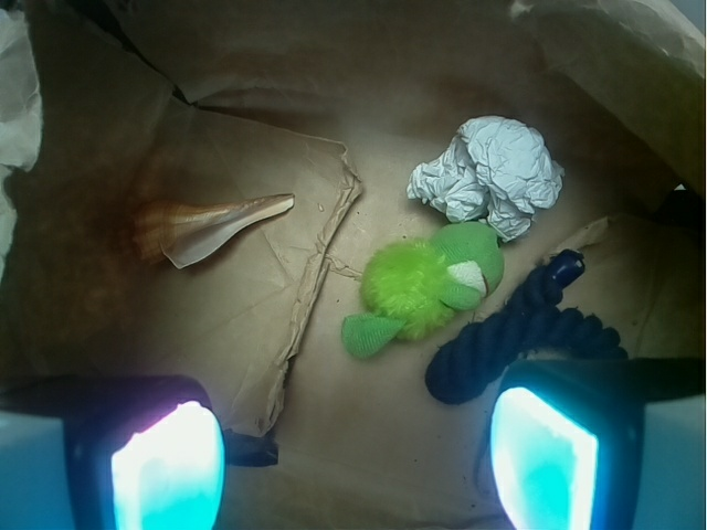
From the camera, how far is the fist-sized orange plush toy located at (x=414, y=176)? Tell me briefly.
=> This photo doesn't show any fist-sized orange plush toy.
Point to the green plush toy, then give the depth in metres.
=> (x=414, y=290), 0.156m
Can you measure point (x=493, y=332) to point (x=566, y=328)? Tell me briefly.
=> approx 0.034m
